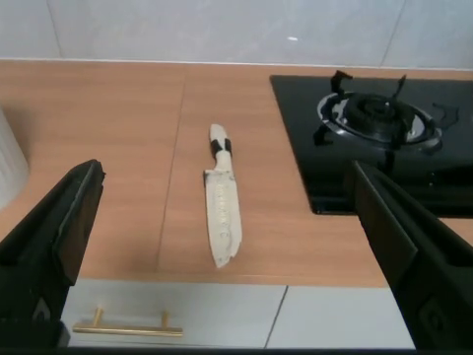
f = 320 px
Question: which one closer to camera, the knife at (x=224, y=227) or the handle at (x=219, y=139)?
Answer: The knife is in front.

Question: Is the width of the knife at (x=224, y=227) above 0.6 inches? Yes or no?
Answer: yes

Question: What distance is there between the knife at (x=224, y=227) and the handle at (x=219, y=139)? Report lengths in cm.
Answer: Roughly 16.4 centimeters in a straight line.

